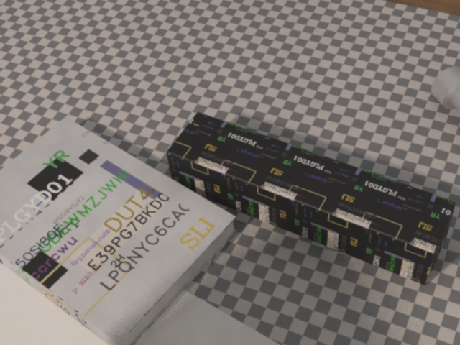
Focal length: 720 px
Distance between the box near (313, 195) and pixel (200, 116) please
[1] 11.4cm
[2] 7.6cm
1
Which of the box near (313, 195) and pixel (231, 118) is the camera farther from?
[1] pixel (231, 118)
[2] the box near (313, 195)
1
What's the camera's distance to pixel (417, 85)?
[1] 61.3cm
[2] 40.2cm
1
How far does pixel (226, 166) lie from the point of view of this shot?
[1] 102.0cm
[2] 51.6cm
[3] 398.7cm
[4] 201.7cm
2
